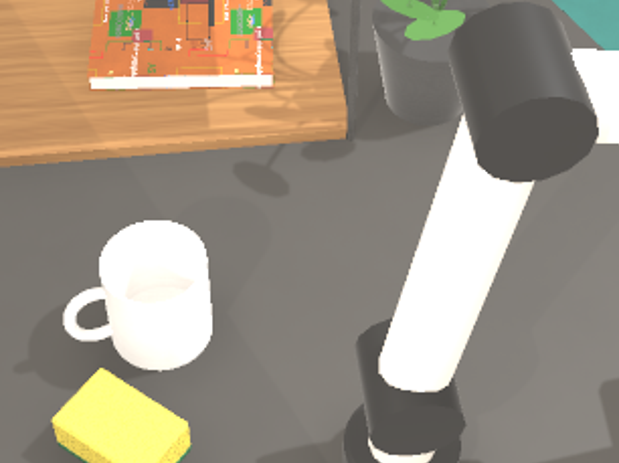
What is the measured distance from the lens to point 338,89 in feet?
4.31

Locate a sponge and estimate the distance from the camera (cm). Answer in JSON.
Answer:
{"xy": [122, 435], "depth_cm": 104.2}

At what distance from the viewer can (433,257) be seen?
2.748 ft

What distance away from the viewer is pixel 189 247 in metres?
1.12

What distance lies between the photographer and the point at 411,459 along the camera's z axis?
101.8cm

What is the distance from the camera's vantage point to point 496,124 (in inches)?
27.85

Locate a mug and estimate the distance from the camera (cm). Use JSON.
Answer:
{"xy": [150, 275], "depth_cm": 116.0}

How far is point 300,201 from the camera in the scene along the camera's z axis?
1242 millimetres

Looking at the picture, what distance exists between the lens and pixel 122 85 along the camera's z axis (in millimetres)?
1310

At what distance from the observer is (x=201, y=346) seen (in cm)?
113.2

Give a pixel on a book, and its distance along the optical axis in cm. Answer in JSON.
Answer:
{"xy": [181, 41], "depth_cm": 132.9}
